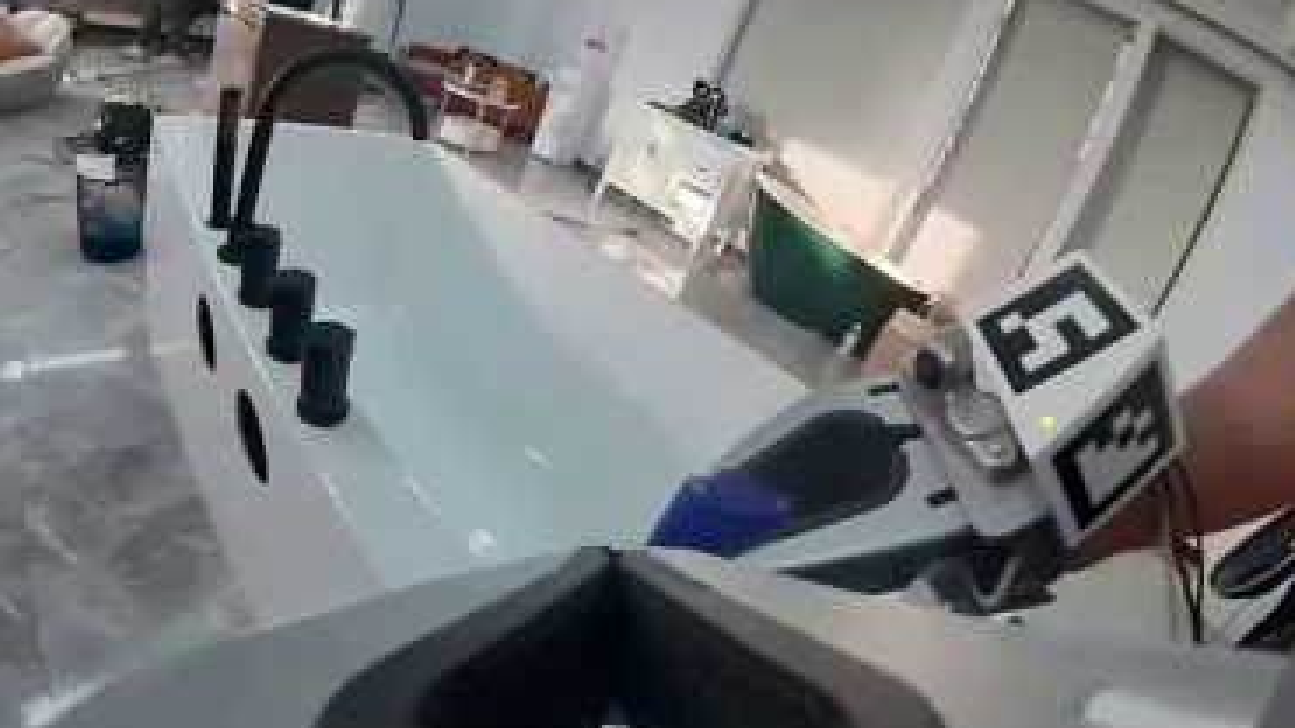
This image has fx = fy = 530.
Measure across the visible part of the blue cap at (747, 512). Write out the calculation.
Real span ≈ 5.6 cm
Edge pixels: (663, 512), (796, 512)
Apparent span = 796 − 663 = 133 px
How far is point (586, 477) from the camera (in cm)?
111.3
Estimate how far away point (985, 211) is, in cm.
301.0
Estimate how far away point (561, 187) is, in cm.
393.8
